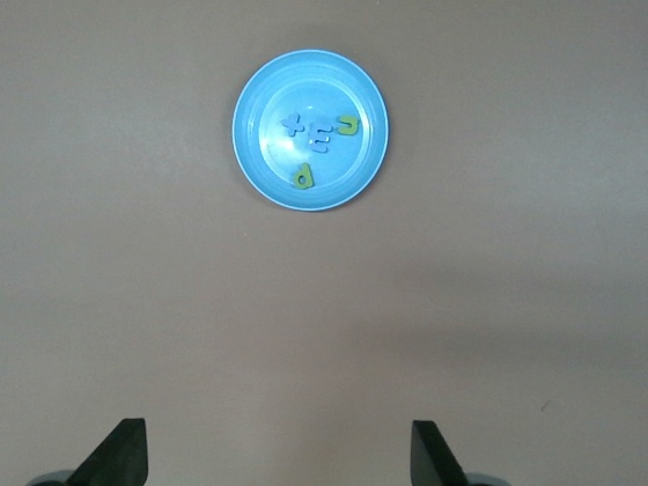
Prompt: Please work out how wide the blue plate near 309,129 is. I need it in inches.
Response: 7.8 inches

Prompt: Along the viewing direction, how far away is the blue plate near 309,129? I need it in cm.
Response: 58.9 centimeters

